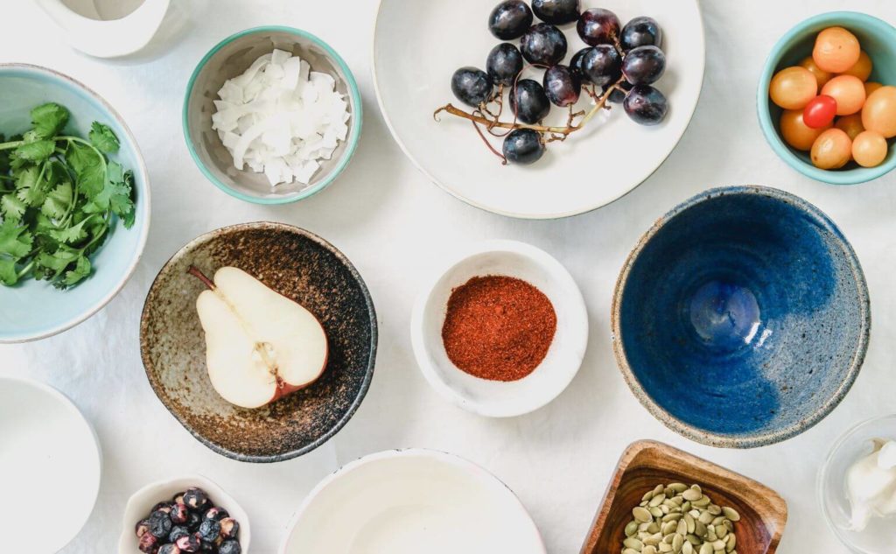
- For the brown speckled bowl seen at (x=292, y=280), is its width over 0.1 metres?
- yes
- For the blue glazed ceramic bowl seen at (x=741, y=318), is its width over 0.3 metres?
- no
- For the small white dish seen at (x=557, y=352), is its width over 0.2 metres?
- no
